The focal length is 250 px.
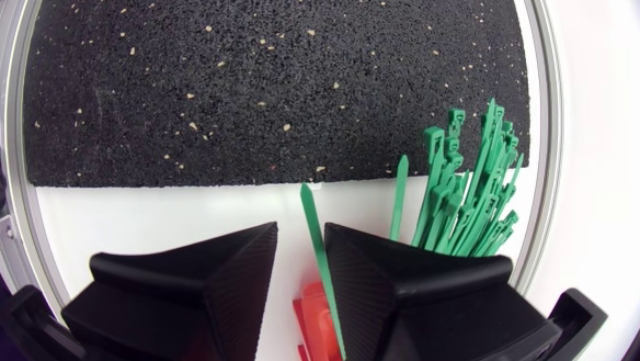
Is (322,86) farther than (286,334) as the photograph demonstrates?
No

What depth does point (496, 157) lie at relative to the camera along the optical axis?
0.360 ft

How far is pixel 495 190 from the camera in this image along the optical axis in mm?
126

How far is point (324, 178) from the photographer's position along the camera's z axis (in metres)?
0.181

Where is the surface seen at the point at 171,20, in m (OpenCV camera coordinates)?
(-0.103, -0.111, 0.125)

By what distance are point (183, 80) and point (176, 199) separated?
86mm

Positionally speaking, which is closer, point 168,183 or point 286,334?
point 168,183

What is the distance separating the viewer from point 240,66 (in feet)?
0.485

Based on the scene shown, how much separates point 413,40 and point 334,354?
0.329m

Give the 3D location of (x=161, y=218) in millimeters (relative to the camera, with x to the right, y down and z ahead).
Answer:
(-122, 32, 164)

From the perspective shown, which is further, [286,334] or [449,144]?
[286,334]

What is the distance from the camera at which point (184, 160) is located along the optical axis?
151 millimetres

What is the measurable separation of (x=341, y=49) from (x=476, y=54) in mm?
159

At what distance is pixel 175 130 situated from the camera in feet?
0.474

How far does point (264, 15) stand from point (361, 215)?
17.5cm

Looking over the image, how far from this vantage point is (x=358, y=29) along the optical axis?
16.3 centimetres

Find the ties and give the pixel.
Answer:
(468, 185)

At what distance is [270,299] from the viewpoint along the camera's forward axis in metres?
0.206
